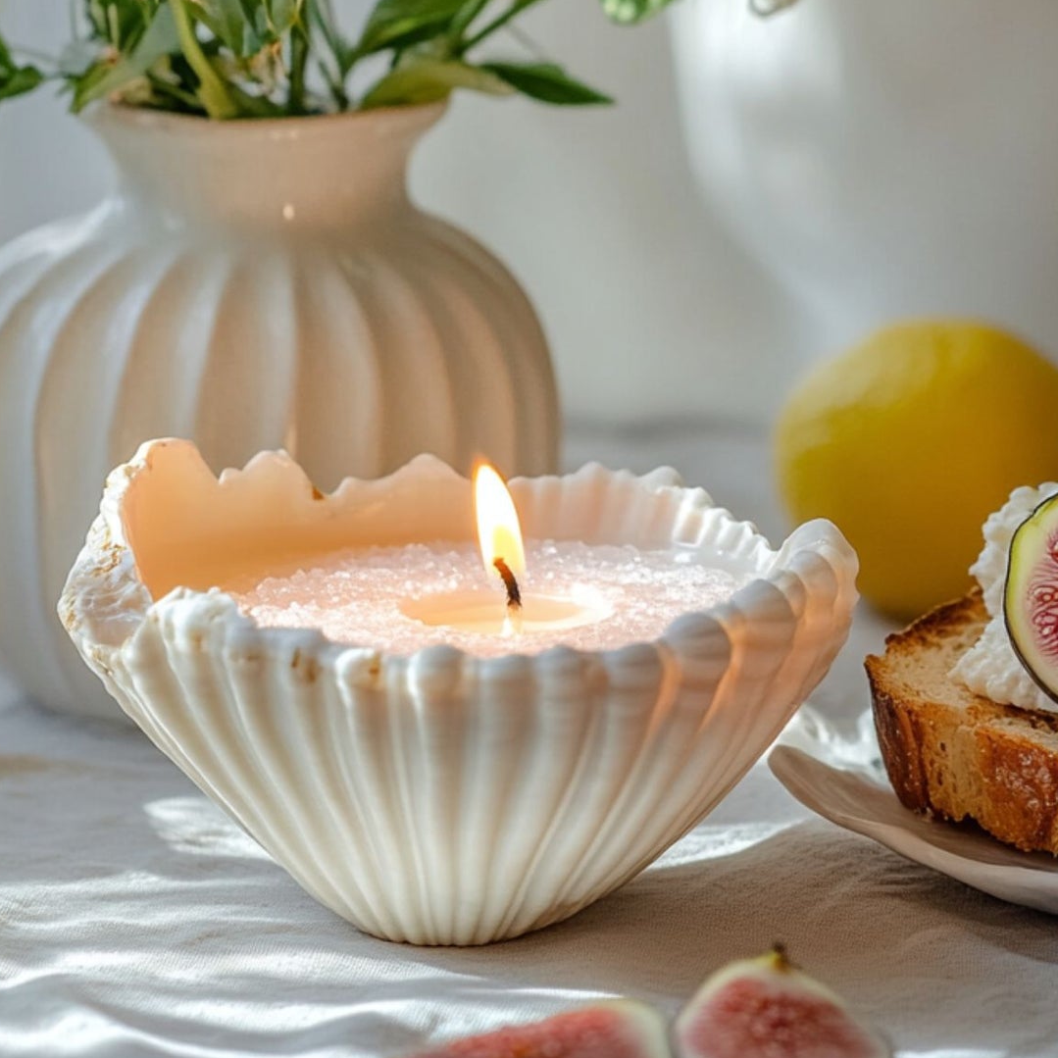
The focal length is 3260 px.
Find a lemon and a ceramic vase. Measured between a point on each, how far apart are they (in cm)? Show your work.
Lemon: at (928, 447), depth ≈ 72.8 cm
Ceramic vase: at (204, 353), depth ≈ 65.1 cm
Offset in the image plane ≈ 15.5 cm
Depth offset = 72.8 − 65.1 = 7.7 cm
Straight-line distance = √(offset in the image plane² + depth offset²) = √(15.5² + 7.7²) = 17.3 cm
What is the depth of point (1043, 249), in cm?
88.8
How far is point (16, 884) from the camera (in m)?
0.600
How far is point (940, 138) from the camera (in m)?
0.892
